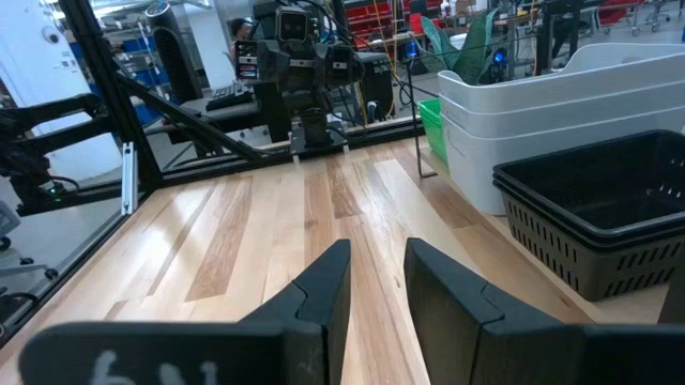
which one closer to camera, the spot at pixel (664,249) or the spot at pixel (550,126)? Tell me briefly.

That would be the spot at pixel (664,249).

which one closer to camera, the spot at pixel (105,125) or the spot at pixel (248,263)? Tell me briefly.

That would be the spot at pixel (248,263).

which one closer to camera, the spot at pixel (612,242) or the spot at pixel (310,131)? Tell me briefly.

That would be the spot at pixel (612,242).

what is distance of the spot at pixel (605,272) to the camera
Tell me briefly.

Maybe 25.7 centimeters.

Report the point-to-point distance between the spot at pixel (105,125) and the spot at pixel (664,249). Tell me briefly.

Looks like 86.7 centimeters.

